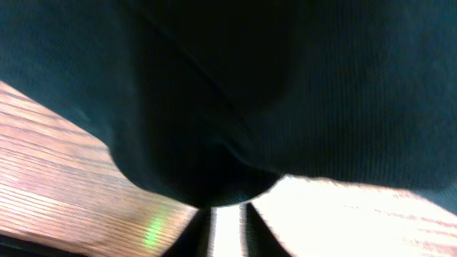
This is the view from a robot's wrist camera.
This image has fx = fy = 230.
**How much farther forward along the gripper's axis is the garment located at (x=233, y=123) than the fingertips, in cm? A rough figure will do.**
2 centimetres

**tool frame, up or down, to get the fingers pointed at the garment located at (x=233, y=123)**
up

